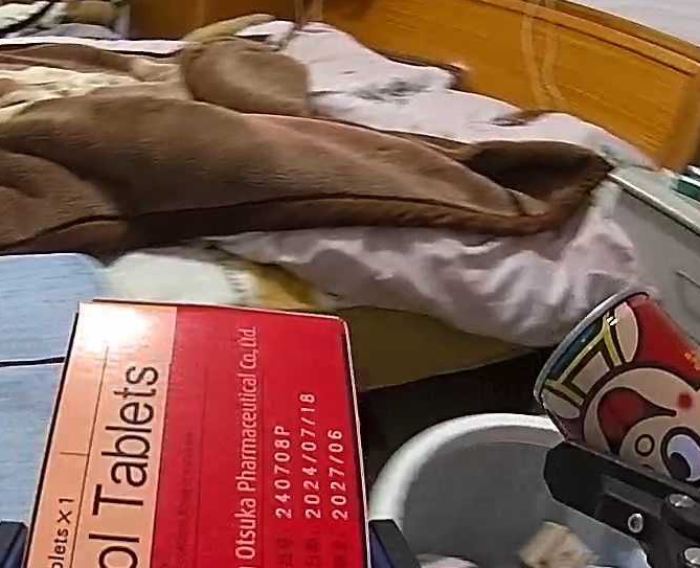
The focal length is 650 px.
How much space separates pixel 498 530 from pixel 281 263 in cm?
42.7

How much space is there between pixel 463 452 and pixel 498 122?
3.317 ft

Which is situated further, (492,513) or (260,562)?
(492,513)

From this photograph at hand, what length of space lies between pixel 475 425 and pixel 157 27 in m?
2.272

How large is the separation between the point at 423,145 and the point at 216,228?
0.351m

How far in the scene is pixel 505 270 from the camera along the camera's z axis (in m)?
0.865

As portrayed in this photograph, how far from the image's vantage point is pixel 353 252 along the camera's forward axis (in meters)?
0.758

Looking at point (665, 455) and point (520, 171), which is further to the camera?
point (520, 171)

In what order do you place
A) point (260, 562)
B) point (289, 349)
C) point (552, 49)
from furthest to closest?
point (552, 49)
point (289, 349)
point (260, 562)

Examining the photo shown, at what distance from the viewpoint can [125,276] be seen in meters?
0.668

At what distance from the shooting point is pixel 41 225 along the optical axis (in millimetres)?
629

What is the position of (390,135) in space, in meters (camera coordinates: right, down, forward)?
(0.065, -0.215, 0.924)

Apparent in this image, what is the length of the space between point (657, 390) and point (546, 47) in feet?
4.726

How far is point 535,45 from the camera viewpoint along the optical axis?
1443 mm

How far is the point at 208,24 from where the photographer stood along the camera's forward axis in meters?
1.960

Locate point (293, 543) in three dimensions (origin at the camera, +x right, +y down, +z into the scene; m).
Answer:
(-0.008, 0.043, 0.102)

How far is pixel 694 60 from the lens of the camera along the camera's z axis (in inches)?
44.72

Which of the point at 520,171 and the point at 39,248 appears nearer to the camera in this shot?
the point at 39,248

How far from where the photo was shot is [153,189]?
0.710m

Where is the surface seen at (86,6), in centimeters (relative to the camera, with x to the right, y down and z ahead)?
(-95.5, -111.9, 220.8)

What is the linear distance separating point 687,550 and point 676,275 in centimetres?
86.1

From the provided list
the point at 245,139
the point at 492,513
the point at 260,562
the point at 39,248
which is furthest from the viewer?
the point at 245,139

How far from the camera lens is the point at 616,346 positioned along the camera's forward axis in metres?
0.175
